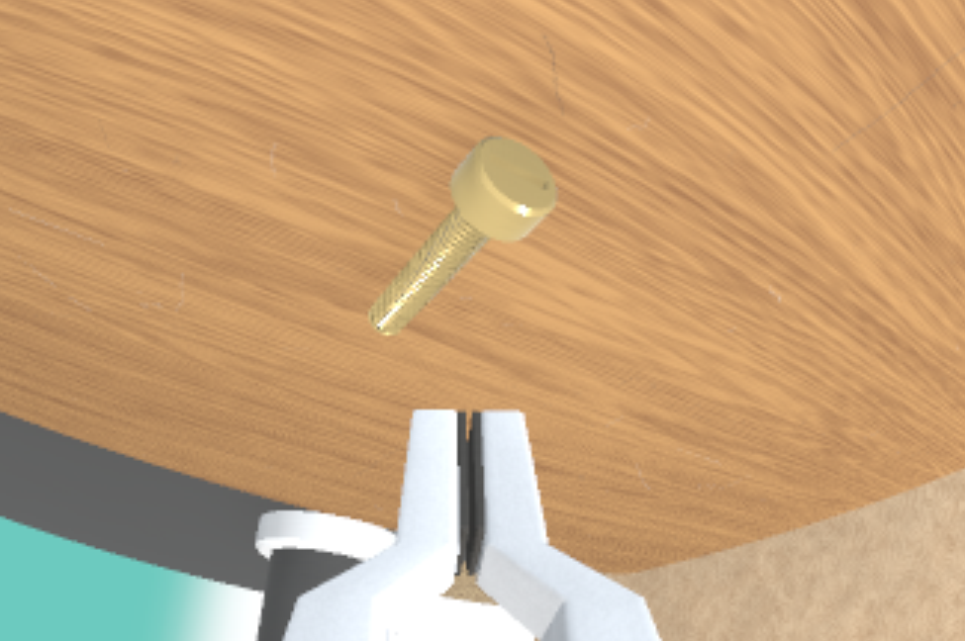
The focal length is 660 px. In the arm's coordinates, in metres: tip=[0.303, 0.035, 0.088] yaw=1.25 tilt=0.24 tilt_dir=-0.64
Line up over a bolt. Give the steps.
Bolt: pixel (488, 200)
Spot straight below the gripper: (480, 217)
Gap right in the picture ≈ 0.000 m
Gap up in the picture ≈ 0.024 m
Picture right, in the arm's axes = (cos(yaw), sin(yaw)) = (cos(1.25), sin(1.25)) = (0.315, 0.949)
Picture up, in the arm's axes = (-sin(yaw), cos(yaw)) = (-0.949, 0.315)
Move = gap right × picture right + gap up × picture up = 0.000 × (0.315, 0.949) + 0.024 × (-0.949, 0.315) = (-0.023, 0.008) m
New position = tip + move = (0.303, 0.035) + (-0.023, 0.008) = (0.280, 0.043) m
Length of the move = √((-0.023)² + 0.008²) = 0.024 m
Lined up to begin with (within 0.02 m)? 0.024 ≥ 0.02, so no
